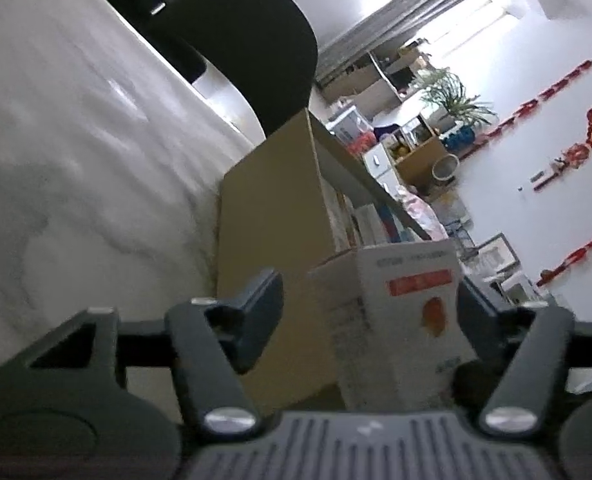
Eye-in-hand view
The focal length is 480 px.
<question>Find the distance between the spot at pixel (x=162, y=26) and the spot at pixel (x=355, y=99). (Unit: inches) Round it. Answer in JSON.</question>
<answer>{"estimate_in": 146}</answer>
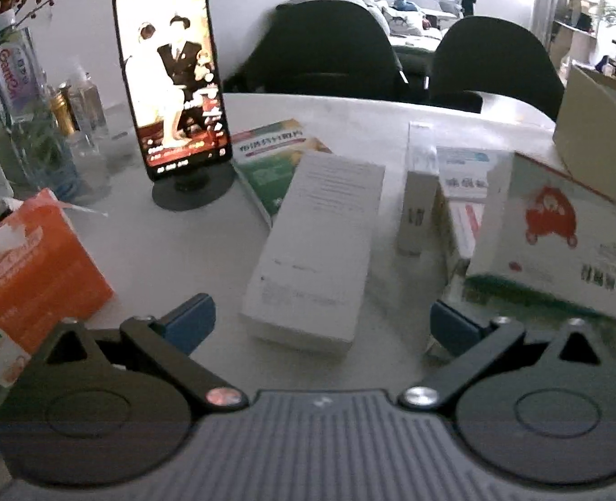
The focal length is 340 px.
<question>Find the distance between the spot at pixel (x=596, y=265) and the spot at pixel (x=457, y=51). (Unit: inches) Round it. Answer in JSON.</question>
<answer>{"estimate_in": 36}</answer>
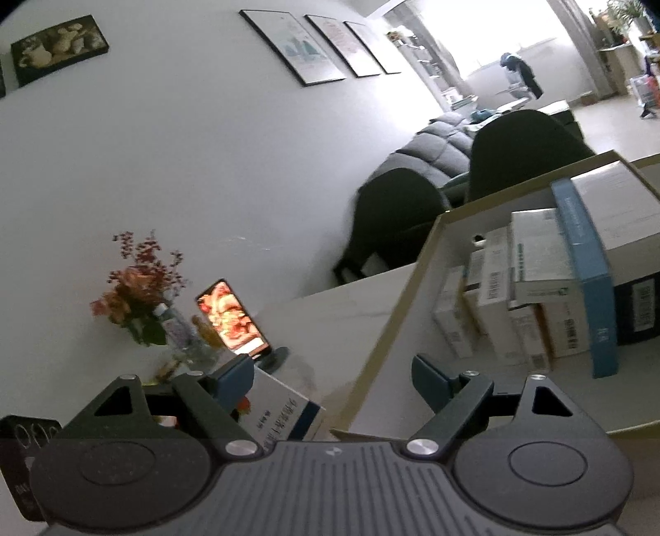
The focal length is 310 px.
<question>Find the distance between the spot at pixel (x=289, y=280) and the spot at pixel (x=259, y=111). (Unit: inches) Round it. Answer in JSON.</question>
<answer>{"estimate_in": 30}</answer>
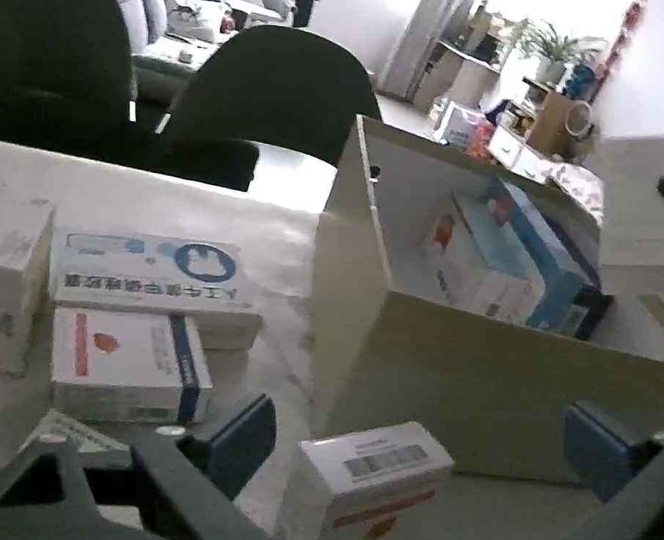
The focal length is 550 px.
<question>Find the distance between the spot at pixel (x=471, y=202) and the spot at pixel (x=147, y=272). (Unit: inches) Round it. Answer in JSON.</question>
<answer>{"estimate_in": 12}</answer>
